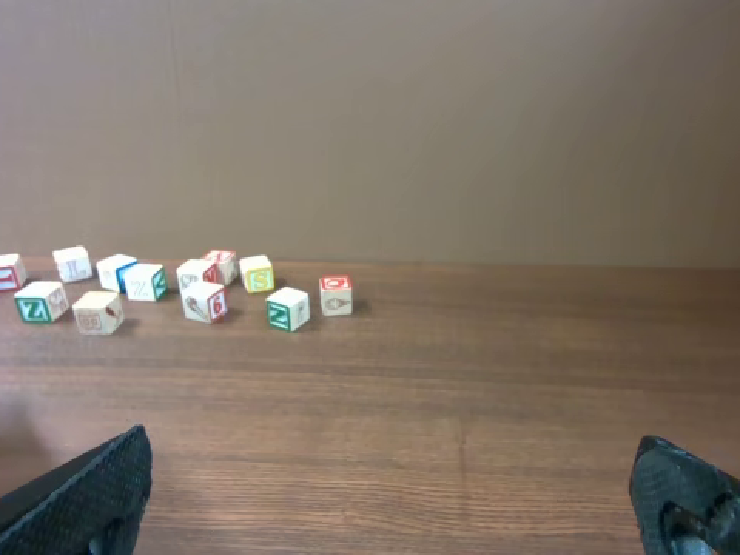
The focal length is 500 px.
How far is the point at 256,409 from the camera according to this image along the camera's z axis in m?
0.38

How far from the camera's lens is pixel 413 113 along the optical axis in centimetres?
55.3

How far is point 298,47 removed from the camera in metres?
0.53

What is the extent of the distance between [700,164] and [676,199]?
0.05 m

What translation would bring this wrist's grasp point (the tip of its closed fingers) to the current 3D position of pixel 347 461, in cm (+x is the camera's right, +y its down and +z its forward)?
(-1.9, 8.9, 24.2)

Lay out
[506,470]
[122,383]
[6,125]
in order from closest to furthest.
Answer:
1. [506,470]
2. [122,383]
3. [6,125]

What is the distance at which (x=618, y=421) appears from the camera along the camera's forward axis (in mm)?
368

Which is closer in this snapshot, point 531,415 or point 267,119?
point 531,415

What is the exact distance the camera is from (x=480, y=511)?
0.30m

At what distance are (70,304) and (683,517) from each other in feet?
1.90

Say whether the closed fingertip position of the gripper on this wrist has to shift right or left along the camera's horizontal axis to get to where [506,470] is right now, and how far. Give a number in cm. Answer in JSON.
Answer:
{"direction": "right", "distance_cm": 8.7}

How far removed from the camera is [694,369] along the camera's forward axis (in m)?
0.43

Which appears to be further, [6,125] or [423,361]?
[6,125]

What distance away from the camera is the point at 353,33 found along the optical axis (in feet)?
1.71

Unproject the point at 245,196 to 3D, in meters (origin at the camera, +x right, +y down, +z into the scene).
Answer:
(-0.147, -0.097, 0.604)

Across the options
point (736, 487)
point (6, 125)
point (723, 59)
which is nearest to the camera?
point (736, 487)

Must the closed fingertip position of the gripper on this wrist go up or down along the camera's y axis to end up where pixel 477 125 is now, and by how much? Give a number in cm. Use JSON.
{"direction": "up", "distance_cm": 20.5}

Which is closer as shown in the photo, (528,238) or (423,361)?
(423,361)

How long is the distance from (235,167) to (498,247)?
332 millimetres

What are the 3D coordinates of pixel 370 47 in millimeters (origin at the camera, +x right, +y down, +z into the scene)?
(1, -243, 526)

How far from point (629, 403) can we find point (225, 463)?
1.006 ft

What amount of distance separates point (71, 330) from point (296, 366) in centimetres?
22.7

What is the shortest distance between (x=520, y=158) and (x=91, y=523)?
56.5 centimetres

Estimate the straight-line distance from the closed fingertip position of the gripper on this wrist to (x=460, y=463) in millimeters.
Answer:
262

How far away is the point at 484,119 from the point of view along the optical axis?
553 mm

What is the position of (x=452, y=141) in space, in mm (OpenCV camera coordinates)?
(94, -155, 565)

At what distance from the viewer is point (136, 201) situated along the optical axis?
2.008 feet
